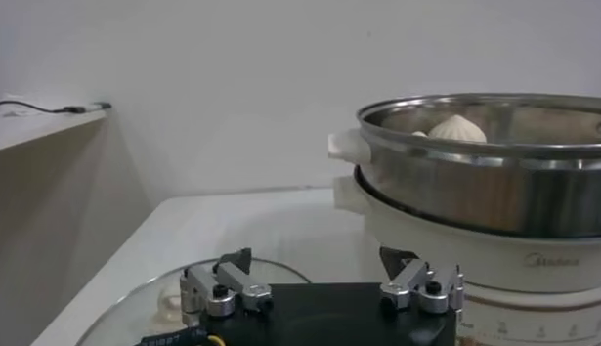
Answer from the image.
Checking: how far is the steamer at 473,180 from my camera right now? I need it in centimeters.
=> 24.8cm
Pixel 121,291: how much farther than pixel 427,194? I need it in centimeters.
=> 16.4cm
Estimate how far the steamer at 473,180 lies from pixel 448,87 in the physical scene. I need it in centimeters.
=> 48.6cm
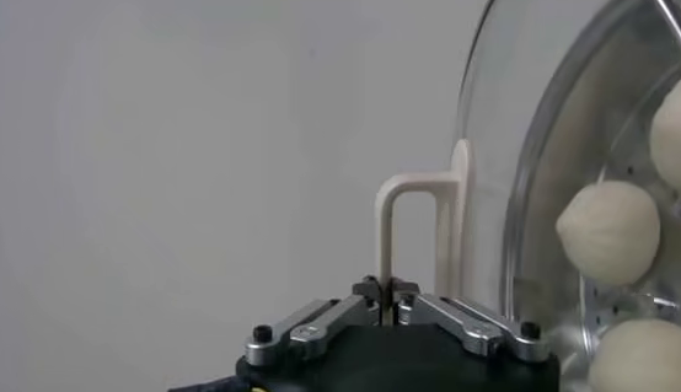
Checking: how far is pixel 31,138 from my camera right now? I need it in centimeters.
=> 59.1cm
Pixel 419,22: how much farther than pixel 623,261? I need it in centimeters.
=> 26.5cm
Estimate how far pixel 514,283 lies from pixel 31,138 in the physical scene. I need it in centimeters.
=> 66.0cm
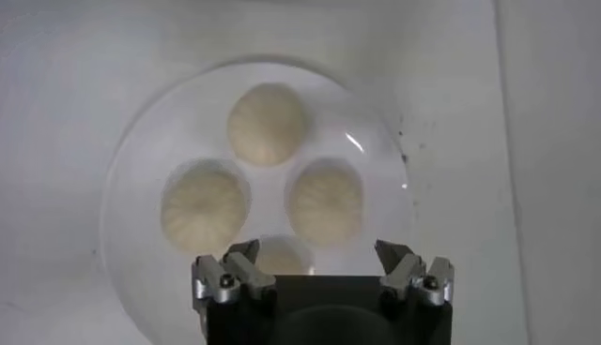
Checking: how far is the baozi at 269,124 from my camera right now? I need it in centimeters.
=> 32.1cm
Estimate how far pixel 105,56 lies from the baozi at 269,124 in the physical scene. I need it in centimeters.
=> 18.1cm
